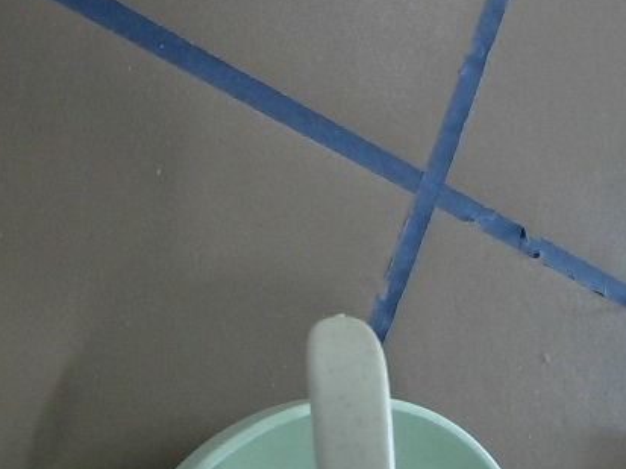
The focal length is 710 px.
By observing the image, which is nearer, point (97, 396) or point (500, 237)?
point (97, 396)

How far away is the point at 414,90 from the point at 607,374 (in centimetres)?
15.4

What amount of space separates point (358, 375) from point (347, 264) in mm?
142

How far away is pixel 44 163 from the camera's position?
0.728ft

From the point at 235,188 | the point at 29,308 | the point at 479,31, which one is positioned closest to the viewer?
the point at 29,308

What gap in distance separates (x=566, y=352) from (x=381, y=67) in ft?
0.48

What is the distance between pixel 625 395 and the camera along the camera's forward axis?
0.32 meters

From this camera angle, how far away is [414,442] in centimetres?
22.3

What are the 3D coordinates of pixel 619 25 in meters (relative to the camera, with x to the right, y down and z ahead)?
(0.138, -0.094, 0.318)

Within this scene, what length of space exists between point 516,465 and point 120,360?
0.555ft

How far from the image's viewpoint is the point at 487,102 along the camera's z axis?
11.37 inches

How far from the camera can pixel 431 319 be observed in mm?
277

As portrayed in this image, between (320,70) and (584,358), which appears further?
(584,358)

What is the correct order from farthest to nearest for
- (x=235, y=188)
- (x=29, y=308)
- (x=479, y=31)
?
(x=479, y=31)
(x=235, y=188)
(x=29, y=308)

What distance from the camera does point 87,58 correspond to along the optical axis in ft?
0.74

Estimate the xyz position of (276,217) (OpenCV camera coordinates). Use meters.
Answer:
(-0.013, -0.006, 0.252)

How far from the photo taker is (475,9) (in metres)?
0.29

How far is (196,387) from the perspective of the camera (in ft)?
0.79

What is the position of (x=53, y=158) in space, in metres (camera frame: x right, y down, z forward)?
(-0.082, -0.024, 0.223)

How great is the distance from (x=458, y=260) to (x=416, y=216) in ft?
0.09

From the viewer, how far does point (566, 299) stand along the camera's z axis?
304 mm

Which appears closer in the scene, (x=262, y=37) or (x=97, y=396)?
(x=97, y=396)

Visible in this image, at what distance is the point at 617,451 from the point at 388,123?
18.2cm
